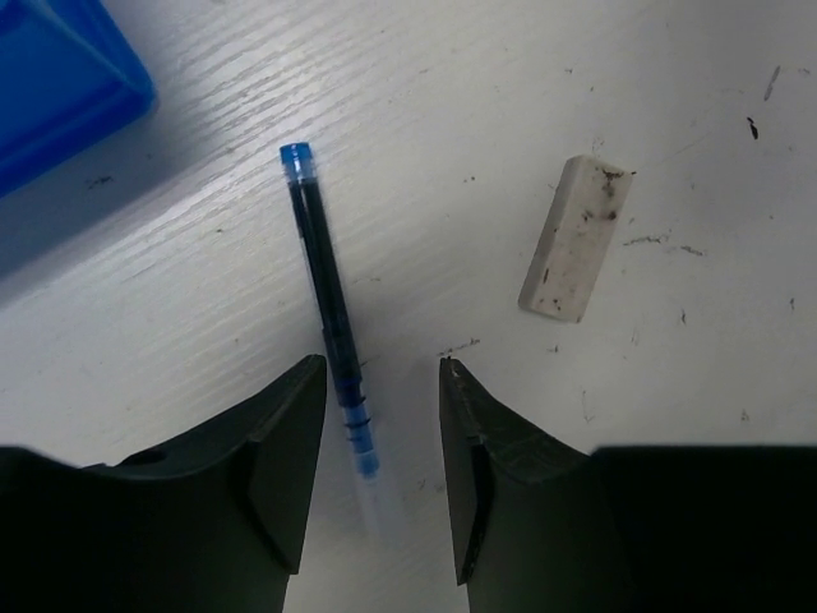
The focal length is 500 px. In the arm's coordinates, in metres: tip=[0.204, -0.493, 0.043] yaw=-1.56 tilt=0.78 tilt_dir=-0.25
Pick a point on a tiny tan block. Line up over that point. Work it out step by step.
Tiny tan block: pixel (591, 192)
Going straight down, the gripper lands at: (366, 351)
Offset right in the image ≈ 0.073 m
Offset up in the image ≈ 0.053 m
Image right, in the arm's axes = (cos(yaw), sin(yaw)) = (cos(-1.56), sin(-1.56)) = (0.011, -1.000)
Image up, in the arm's axes = (-sin(yaw), cos(yaw)) = (1.000, 0.011)
Move = offset right × image right + offset up × image up = 0.073 × (0.011, -1.000) + 0.053 × (1.000, 0.011) = (0.054, -0.072) m
Target = tip + move = (0.204, -0.493) + (0.054, -0.072) = (0.258, -0.565) m
Length of the move = √(0.054² + (-0.072)²) = 0.090 m
Lined up before the move (within 0.02 m)? 0.090 ≥ 0.02, so no
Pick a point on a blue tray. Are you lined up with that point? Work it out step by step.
Blue tray: pixel (74, 83)
Going straight down, the gripper lands at: (366, 351)
Offset right in the image ≈ -0.073 m
Offset up in the image ≈ 0.073 m
Image right, in the arm's axes = (cos(yaw), sin(yaw)) = (cos(-1.56), sin(-1.56)) = (0.011, -1.000)
Image up, in the arm's axes = (-sin(yaw), cos(yaw)) = (1.000, 0.011)
Move = offset right × image right + offset up × image up = -0.073 × (0.011, -1.000) + 0.073 × (1.000, 0.011) = (0.072, 0.074) m
Target = tip + move = (0.204, -0.493) + (0.072, 0.074) = (0.276, -0.419) m
Length of the move = √(0.072² + 0.074²) = 0.103 m
Lined up (within 0.02 m)? 0.103 ≥ 0.02, so no
